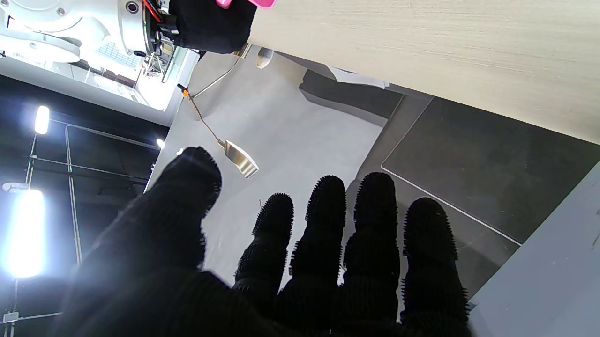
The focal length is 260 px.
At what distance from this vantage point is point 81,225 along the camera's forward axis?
3230 millimetres

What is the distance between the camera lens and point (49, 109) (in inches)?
181.31

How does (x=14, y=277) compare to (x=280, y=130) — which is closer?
(x=280, y=130)

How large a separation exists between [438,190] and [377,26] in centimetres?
29.7

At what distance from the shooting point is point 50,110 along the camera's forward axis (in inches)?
180.63

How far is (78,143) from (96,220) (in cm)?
203.7

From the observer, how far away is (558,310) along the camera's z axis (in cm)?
17.2

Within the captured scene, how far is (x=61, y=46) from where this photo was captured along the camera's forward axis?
0.278 metres

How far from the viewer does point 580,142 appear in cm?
35.6

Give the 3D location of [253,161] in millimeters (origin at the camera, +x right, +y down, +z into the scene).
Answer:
(-133, -47, 855)

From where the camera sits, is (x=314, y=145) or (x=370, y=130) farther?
(x=314, y=145)

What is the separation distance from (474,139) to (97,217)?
170.62 inches

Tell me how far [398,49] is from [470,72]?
0.094m

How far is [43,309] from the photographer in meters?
2.183

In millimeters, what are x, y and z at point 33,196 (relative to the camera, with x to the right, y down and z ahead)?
(-2999, 244, 2902)

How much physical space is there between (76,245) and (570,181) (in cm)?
394.3

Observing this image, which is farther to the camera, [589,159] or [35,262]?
[35,262]

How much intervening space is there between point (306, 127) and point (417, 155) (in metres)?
0.334

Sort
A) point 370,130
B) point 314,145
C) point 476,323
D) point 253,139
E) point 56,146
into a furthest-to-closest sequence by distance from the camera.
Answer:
point 56,146 > point 253,139 > point 314,145 > point 370,130 > point 476,323

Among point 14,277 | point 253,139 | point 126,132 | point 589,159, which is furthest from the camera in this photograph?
point 126,132

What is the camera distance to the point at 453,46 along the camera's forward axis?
268mm

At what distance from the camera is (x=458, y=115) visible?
1.549 ft

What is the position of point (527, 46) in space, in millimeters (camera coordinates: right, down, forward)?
(196, -108, 211)
